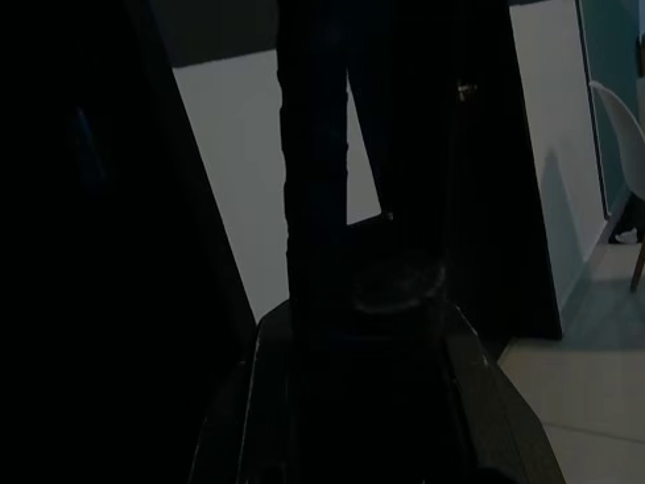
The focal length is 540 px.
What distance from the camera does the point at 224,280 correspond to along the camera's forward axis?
2.118 ft

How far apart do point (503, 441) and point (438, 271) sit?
2.2cm

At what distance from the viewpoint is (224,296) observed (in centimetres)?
64.6

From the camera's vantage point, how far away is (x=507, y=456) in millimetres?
65

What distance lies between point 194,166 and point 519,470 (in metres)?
0.59

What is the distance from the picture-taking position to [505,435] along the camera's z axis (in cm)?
6.7

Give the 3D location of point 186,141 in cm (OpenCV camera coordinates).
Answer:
(-15.7, -11.5, 60.8)

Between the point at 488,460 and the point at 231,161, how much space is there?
0.62 metres

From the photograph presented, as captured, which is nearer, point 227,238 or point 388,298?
point 388,298

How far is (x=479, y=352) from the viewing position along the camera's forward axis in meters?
0.08

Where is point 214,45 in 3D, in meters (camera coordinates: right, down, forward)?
(-0.130, -0.235, 0.628)

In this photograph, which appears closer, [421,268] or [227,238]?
[421,268]

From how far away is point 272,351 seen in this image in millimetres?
76

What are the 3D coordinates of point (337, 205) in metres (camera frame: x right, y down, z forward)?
(0.002, -0.005, 0.065)

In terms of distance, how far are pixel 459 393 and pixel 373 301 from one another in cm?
1.7

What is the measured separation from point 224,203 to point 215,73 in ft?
0.51

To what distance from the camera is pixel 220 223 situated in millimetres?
644

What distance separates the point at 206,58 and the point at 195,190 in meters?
0.16

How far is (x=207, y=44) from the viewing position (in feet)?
2.04

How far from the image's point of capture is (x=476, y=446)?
0.07 m

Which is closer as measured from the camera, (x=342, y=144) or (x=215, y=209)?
(x=342, y=144)
